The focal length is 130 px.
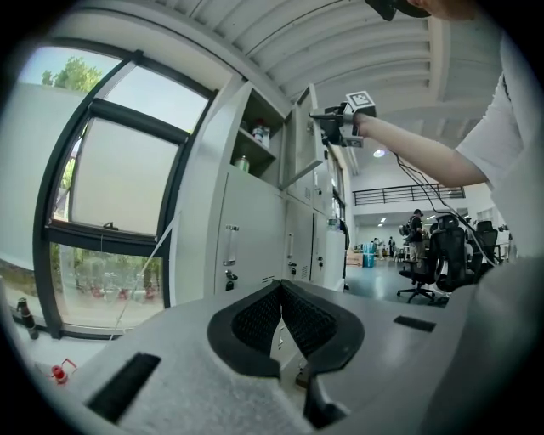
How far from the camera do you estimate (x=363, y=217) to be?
5.770 meters

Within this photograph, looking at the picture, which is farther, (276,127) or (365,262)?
(365,262)

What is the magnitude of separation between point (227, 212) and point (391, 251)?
7.327 metres

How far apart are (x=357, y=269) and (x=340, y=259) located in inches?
125.97

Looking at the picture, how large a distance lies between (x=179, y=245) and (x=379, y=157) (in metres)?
7.616

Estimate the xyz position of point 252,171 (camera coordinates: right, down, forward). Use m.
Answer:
(-0.136, -0.267, 0.716)

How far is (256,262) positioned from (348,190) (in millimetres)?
6256

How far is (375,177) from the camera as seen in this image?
5.432m

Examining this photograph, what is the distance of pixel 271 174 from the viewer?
59.7 centimetres

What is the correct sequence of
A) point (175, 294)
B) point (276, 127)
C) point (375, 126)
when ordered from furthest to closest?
1. point (276, 127)
2. point (175, 294)
3. point (375, 126)

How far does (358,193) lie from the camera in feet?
19.361

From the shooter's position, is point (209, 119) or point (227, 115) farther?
point (209, 119)

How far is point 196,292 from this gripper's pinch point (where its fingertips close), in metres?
0.335

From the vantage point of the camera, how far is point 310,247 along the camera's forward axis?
731 millimetres

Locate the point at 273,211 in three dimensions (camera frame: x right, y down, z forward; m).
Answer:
(-0.008, -0.023, 0.488)

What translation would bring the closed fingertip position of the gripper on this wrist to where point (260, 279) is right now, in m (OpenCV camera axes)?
(-0.059, 0.162, 0.308)

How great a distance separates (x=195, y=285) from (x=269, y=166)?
58.2cm

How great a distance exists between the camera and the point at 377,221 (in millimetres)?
5501

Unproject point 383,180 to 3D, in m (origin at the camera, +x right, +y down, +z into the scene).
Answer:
(5.374, -1.818, 5.154)

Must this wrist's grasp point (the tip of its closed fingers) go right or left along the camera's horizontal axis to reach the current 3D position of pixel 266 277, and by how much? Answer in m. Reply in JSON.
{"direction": "left", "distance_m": 0.040}

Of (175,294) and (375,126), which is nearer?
(375,126)

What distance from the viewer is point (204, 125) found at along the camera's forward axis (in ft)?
2.500

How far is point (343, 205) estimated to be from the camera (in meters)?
5.247

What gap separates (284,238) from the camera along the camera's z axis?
1.749 feet

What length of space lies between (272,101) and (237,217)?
1.562m

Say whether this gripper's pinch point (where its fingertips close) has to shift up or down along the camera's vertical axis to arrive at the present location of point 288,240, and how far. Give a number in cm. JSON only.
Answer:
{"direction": "down", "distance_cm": 5.2}

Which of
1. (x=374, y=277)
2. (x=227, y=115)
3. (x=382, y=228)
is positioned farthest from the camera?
(x=382, y=228)
